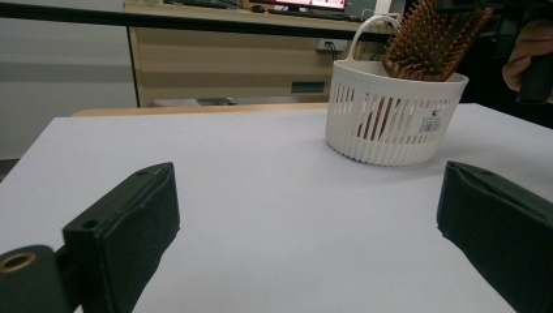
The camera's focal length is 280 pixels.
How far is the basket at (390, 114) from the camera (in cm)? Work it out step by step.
True span ≈ 14.0 cm
Opposite edges: (333, 71), (448, 122)
Apparent span = √((448 − 333)² + (122 − 71)²) = 126 px
Depth = focal length × true span ÷ apparent span = 280 × 14.0 ÷ 126 = 31.1 cm
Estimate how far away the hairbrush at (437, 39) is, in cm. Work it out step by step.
True span ≈ 7.9 cm
Opposite edges: (405, 18), (462, 57)
Apparent span = √((462 − 405)² + (57 − 18)²) = 69 px
Depth = focal length × true span ÷ apparent span = 280 × 7.9 ÷ 69 = 32.1 cm
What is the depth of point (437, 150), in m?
0.351
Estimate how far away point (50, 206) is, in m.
0.219
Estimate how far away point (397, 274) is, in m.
0.189
